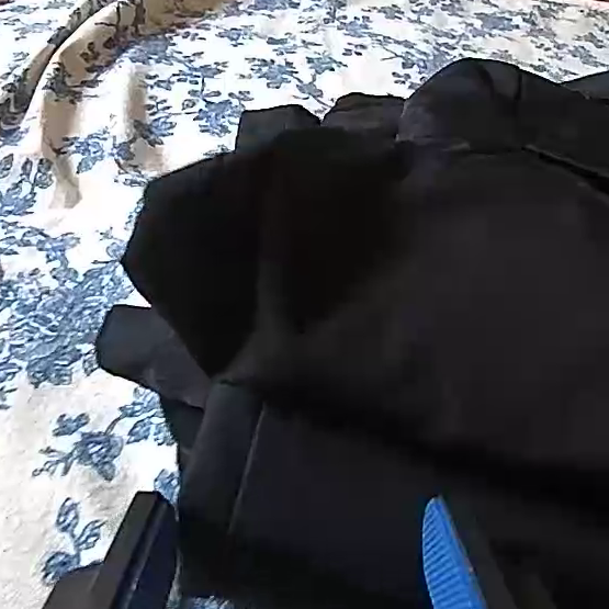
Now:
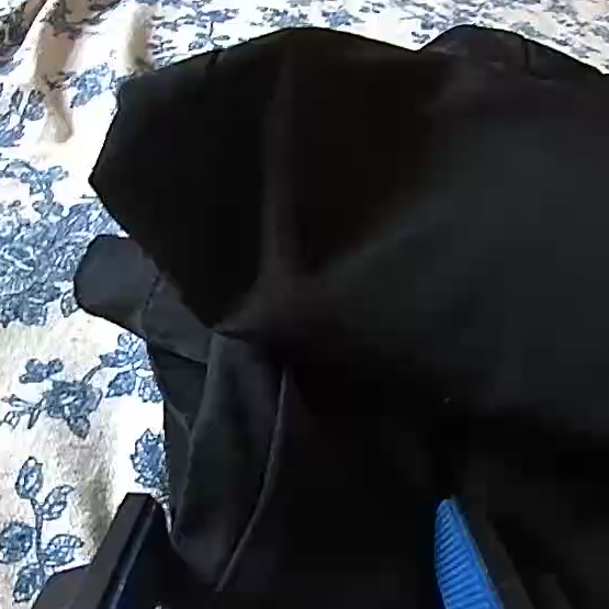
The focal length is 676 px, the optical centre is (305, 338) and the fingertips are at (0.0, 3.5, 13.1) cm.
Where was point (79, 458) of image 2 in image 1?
[108, 497]
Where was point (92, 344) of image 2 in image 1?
[112, 398]
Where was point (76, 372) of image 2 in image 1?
[100, 424]
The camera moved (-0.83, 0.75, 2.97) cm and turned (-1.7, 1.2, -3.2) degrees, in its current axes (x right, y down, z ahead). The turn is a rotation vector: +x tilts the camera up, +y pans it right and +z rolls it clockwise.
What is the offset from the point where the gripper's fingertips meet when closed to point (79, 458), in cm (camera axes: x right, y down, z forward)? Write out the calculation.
Same point in image 1: (108, 497)
Lens distortion: too large to triangulate
Estimated depth ≈ 13.5 cm
Right of the camera ≈ -4.7 cm
Down from the camera ≈ 2.5 cm
Offset = (right, down, depth) - fingertips = (-4.7, 2.5, 13.5) - (0.0, 3.5, 13.1) = (-4.7, -1.0, 0.4) cm
Would the fingertips close on that exact spot? maybe
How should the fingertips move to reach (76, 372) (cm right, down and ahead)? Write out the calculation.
Same point in image 1: (100, 424)
Lens distortion: too large to triangulate
Estimated depth ≈ 15.5 cm
Right of the camera ≈ -5.5 cm
Down from the camera ≈ 0.8 cm
Offset = (right, down, depth) - fingertips = (-5.5, 0.8, 15.5) - (0.0, 3.5, 13.1) = (-5.5, -2.7, 2.4) cm
Would the fingertips close on that exact spot? no
